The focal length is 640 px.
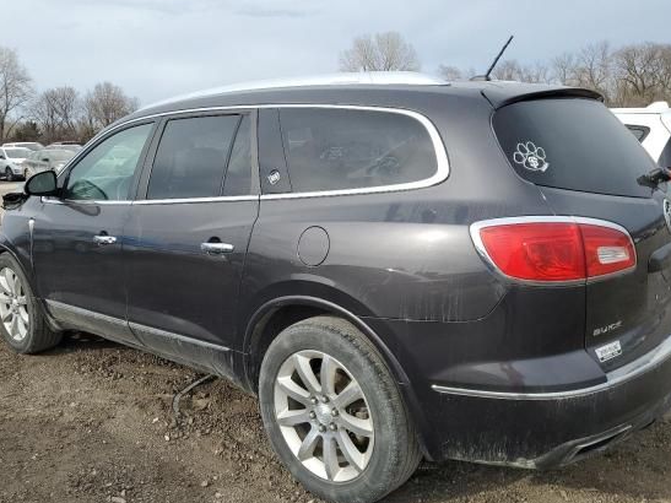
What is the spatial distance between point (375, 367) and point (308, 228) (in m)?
0.63

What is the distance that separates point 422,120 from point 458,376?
3.26ft

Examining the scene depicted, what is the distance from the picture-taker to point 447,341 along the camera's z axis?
232 cm

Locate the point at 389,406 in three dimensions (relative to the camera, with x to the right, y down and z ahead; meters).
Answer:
(0.21, 0.60, 2.48)

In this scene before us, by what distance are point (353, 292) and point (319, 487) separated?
3.02 feet

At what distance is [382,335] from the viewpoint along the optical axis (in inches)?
96.6

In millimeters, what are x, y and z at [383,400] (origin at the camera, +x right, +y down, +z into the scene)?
(184, 575, 2485)

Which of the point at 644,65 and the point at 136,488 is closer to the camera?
the point at 136,488

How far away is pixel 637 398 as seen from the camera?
237 centimetres

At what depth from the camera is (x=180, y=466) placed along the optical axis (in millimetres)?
3122

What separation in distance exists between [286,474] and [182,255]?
3.82 feet

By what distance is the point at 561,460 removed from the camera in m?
2.30

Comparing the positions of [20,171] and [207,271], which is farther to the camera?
[20,171]

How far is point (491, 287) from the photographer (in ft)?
7.31

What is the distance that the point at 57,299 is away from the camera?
13.7ft

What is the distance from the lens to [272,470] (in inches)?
121

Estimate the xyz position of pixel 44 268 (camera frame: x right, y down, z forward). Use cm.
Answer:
(-191, 11, 423)

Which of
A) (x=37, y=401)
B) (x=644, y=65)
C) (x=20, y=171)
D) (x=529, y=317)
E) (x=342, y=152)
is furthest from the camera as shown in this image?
(x=644, y=65)

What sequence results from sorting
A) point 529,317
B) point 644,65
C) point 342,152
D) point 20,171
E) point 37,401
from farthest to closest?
point 644,65 > point 20,171 > point 37,401 > point 342,152 > point 529,317

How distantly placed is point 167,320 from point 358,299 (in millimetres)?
1349

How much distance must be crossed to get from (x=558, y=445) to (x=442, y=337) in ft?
1.81

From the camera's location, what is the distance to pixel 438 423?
2.40m

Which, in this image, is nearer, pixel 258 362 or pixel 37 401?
pixel 258 362
